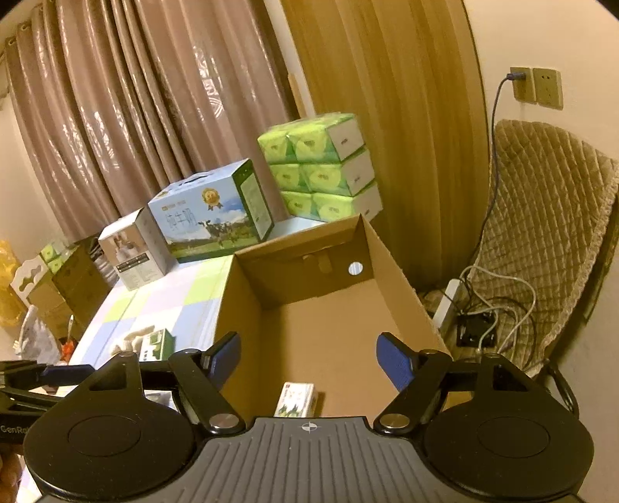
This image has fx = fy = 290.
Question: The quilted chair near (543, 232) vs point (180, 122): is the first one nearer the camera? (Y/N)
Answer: Y

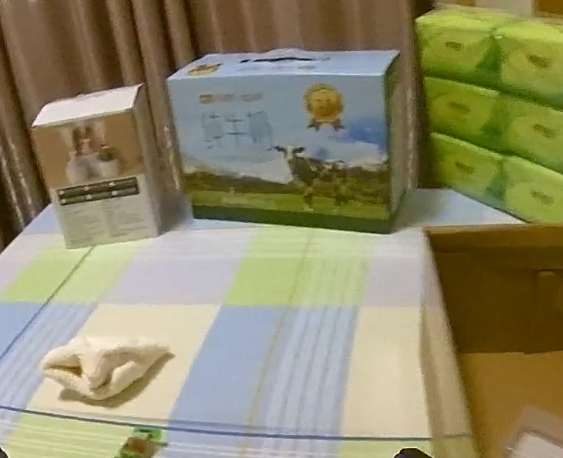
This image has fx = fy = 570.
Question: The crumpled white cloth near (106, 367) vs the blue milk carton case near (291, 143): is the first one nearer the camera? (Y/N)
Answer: Y

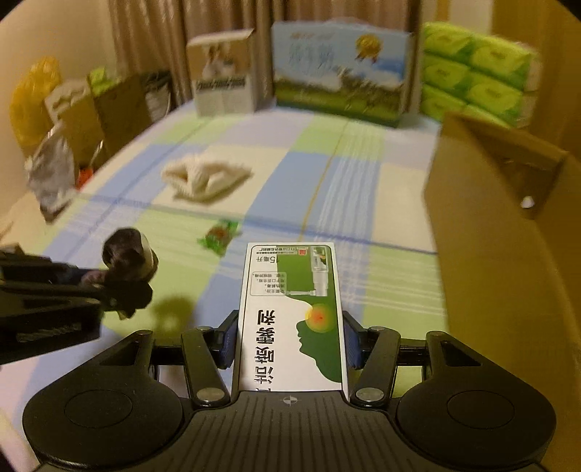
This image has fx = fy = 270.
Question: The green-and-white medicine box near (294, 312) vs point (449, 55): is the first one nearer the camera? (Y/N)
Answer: Y

